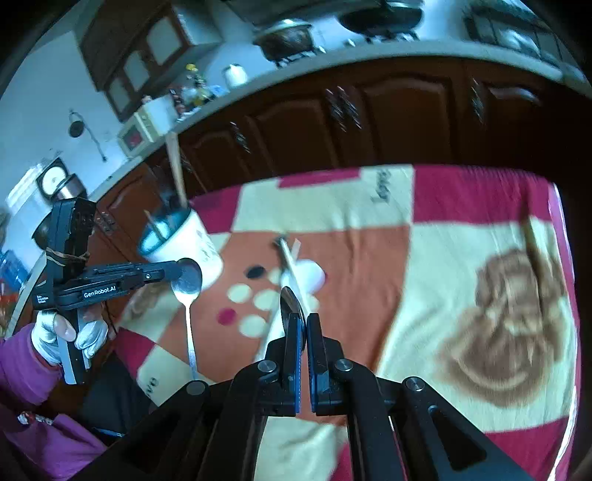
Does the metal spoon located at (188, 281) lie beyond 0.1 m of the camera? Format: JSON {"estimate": true}
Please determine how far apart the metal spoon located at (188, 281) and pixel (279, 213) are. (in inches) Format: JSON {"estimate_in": 8.7}
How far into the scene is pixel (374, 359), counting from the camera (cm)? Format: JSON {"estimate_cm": 19.9}
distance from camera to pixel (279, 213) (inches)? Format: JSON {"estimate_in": 16.0}
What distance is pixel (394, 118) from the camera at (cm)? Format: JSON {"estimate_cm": 54.0}
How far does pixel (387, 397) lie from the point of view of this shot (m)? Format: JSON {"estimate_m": 0.066}
